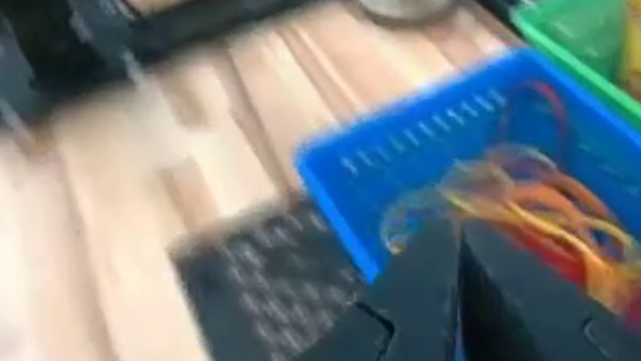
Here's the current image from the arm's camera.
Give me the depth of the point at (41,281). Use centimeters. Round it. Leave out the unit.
50
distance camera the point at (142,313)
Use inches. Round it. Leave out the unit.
18
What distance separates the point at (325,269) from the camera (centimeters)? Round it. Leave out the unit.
30
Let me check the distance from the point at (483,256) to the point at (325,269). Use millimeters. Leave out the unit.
212
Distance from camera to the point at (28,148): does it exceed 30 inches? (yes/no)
No.
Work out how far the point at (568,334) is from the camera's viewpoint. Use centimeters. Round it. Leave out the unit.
7
